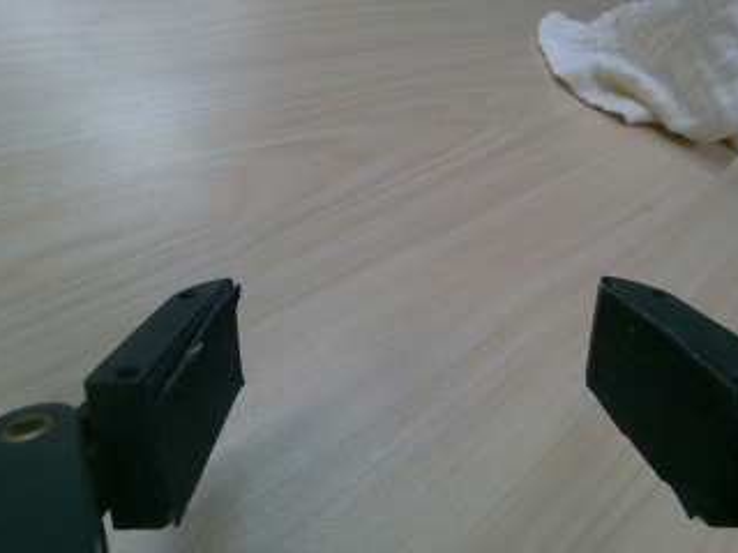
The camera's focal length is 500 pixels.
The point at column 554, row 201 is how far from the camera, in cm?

23.5 cm

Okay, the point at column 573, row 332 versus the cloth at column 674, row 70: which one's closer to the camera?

the point at column 573, row 332

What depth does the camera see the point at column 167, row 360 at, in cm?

7.0 cm

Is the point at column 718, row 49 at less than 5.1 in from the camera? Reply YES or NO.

NO

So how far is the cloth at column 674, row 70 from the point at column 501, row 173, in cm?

15.6 cm

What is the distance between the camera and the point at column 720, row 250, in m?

0.242 m

